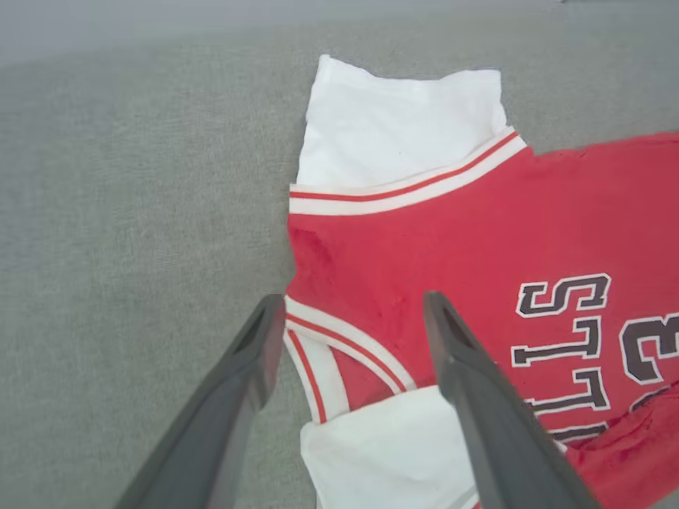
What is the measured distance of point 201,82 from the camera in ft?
0.85

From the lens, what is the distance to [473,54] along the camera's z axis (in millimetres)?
275

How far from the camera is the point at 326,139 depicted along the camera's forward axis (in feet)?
0.75

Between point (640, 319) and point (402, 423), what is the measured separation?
0.18 meters

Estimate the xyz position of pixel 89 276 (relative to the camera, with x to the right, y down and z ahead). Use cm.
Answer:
(-15.5, 1.3, 22.1)

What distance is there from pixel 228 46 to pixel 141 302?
20.2 centimetres

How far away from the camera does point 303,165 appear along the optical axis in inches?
8.76

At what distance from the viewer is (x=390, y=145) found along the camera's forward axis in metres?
0.23

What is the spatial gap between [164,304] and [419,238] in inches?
6.45

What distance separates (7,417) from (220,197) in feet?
0.58

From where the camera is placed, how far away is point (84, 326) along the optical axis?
0.705 ft

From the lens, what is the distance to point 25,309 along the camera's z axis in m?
0.22

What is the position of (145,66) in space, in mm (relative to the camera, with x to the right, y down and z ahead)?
(-147, -142, 262)

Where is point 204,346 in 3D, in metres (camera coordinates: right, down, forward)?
(-0.080, 0.055, 0.213)

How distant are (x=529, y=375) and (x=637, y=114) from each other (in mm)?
238

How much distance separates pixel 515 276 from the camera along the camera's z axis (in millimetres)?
223

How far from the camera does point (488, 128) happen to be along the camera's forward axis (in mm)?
235

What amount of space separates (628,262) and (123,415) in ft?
1.12
